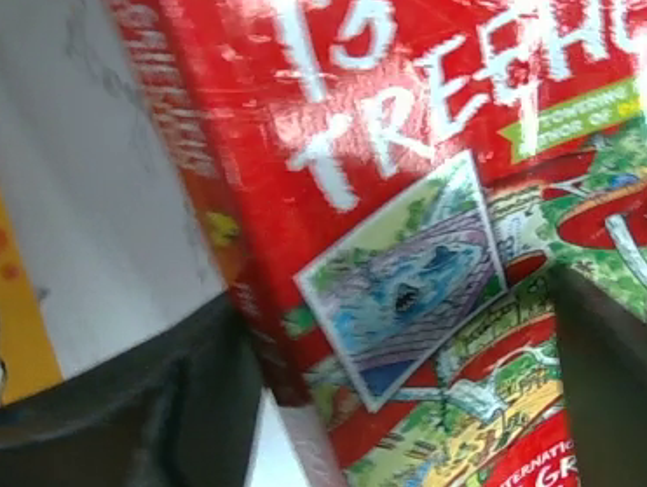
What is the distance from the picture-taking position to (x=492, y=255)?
4.66 inches

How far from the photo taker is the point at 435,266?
0.11 m

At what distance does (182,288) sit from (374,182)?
0.17 meters

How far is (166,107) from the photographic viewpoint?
3.54 inches

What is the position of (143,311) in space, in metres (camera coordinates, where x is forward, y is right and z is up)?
(0.248, -0.061, -0.023)

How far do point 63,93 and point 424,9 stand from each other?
0.17 metres

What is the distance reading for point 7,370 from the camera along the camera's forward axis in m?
0.20

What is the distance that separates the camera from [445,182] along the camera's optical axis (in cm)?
10.6

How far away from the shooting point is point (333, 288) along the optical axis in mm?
106

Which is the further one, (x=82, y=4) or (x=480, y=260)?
(x=82, y=4)

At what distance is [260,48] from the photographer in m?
0.08

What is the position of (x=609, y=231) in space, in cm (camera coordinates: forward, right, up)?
(12.9, 5.7, 0.2)

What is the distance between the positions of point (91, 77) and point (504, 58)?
17.6cm

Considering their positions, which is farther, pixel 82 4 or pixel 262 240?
pixel 82 4

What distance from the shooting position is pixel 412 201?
105mm

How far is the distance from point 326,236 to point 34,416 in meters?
0.04

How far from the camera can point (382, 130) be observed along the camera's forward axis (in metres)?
0.10

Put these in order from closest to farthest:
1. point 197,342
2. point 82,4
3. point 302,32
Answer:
point 302,32 → point 197,342 → point 82,4

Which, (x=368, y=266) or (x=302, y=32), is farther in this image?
(x=368, y=266)

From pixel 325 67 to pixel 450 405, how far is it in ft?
0.24

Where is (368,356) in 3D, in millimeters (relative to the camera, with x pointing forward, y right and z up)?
(116, 8, -19)

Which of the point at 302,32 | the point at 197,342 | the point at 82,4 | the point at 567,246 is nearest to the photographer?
the point at 302,32

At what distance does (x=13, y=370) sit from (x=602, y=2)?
0.18 meters
